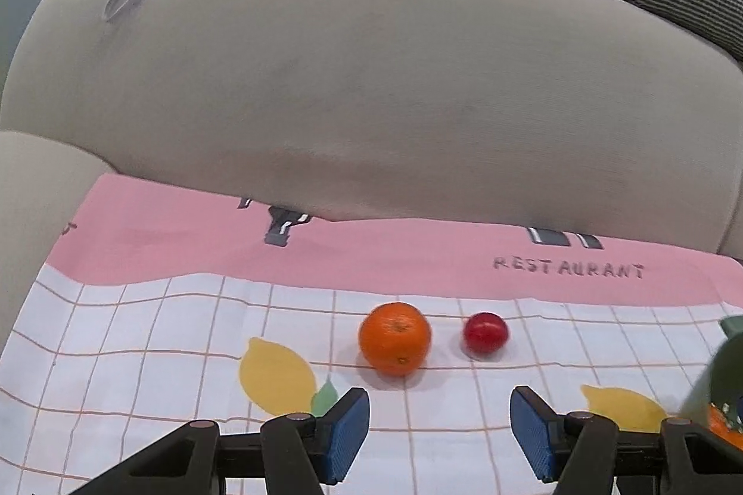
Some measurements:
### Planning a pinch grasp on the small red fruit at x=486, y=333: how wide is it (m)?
0.03

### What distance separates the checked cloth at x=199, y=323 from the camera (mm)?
280

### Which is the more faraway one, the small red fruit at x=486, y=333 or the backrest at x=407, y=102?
backrest

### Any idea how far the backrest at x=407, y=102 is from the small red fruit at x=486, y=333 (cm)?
23

